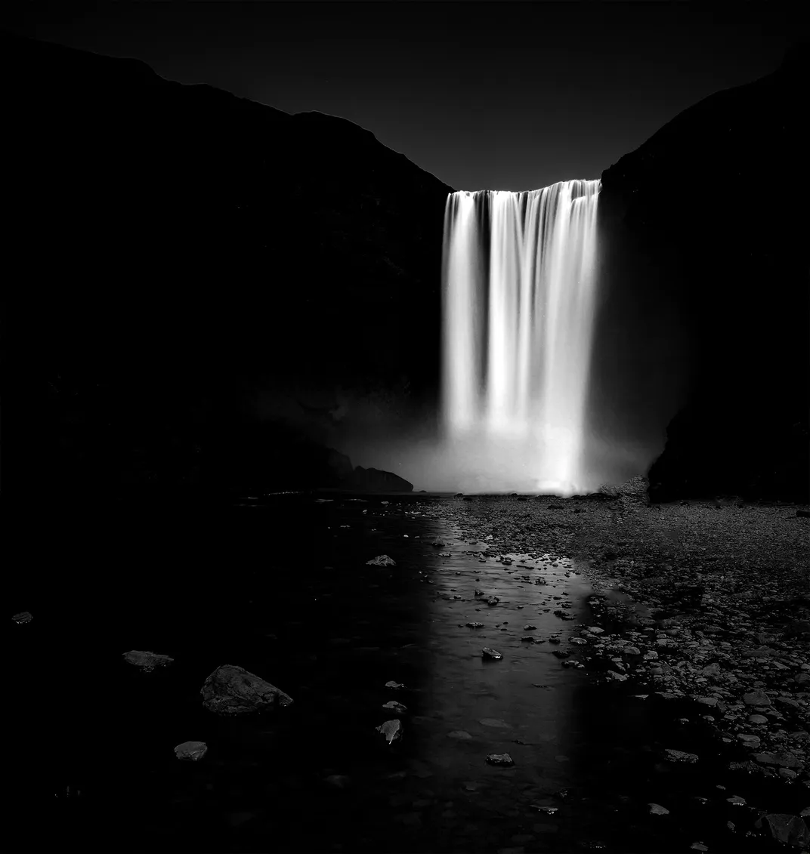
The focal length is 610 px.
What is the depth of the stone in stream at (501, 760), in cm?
469.5
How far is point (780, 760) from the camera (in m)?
4.54
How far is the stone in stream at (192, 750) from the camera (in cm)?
471.1
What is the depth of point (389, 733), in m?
5.11
